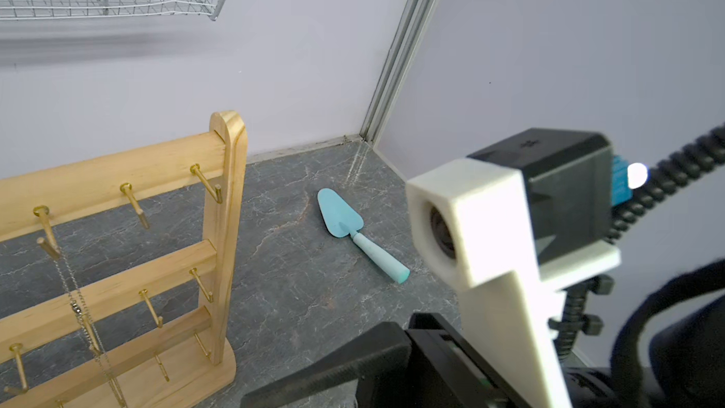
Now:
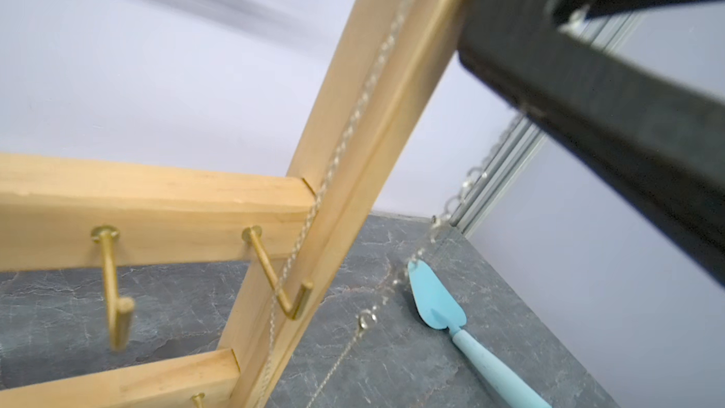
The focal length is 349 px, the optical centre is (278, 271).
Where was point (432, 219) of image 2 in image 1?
[343, 139]
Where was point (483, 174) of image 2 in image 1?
[375, 89]
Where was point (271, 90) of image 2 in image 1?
[184, 89]
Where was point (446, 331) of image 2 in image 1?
[349, 236]
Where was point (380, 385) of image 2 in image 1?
[303, 286]
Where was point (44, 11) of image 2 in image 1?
[0, 97]
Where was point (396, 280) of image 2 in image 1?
[312, 207]
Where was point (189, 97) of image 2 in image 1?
[124, 117]
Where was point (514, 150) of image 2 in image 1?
[394, 65]
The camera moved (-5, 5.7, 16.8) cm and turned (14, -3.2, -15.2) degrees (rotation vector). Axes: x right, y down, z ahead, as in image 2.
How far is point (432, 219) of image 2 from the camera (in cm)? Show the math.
Same point in image 1: (343, 139)
Lens distortion: small, but non-square pixels can throw off triangulation
Depth by eye ≈ 61.8 cm
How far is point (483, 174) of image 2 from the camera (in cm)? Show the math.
Same point in image 1: (375, 89)
Lens distortion: small, but non-square pixels can throw off triangulation
Depth by eye ≈ 61.5 cm
